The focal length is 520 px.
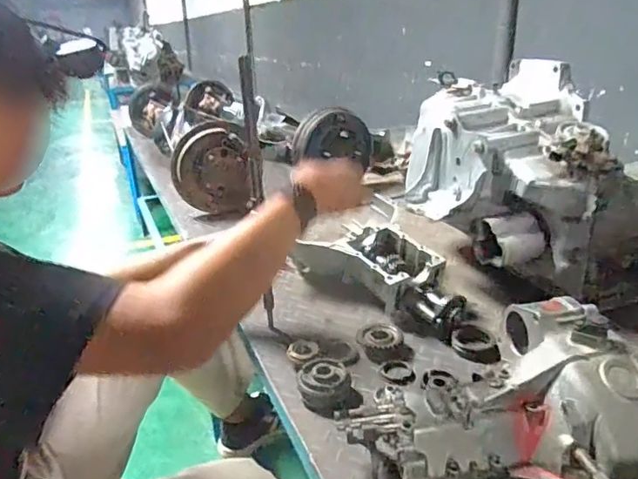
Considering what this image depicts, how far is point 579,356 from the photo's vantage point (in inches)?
25.41

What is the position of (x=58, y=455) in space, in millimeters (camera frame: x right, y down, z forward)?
(-403, 334, 804)

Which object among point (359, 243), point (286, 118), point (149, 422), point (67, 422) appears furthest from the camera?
point (286, 118)

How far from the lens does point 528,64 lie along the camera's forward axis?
1.157 m

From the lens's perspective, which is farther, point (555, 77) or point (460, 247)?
point (460, 247)

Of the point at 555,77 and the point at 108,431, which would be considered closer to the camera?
the point at 108,431

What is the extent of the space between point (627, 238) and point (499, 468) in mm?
529

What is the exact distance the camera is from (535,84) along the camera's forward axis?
112.3 cm

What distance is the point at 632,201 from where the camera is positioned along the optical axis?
0.924 meters

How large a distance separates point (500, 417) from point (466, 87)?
73.6 centimetres

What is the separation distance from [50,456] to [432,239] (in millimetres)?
1050

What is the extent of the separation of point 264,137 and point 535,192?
1320mm

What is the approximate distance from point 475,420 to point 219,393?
0.636 metres

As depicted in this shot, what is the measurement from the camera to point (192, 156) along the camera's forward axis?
57.05 inches

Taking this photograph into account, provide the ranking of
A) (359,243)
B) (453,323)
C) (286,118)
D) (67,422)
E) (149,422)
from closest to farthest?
(67,422)
(453,323)
(359,243)
(149,422)
(286,118)

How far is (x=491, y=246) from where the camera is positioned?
955 millimetres

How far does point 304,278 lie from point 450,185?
1.212 feet

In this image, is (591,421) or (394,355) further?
(394,355)

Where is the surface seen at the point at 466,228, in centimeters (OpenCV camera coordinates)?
(28.7, -2.1, 102.3)

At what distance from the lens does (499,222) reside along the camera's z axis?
0.929 metres

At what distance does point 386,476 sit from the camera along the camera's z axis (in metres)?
0.633

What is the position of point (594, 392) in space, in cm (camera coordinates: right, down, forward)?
(32.2, 17.9, 61.7)

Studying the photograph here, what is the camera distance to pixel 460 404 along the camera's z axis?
649 millimetres
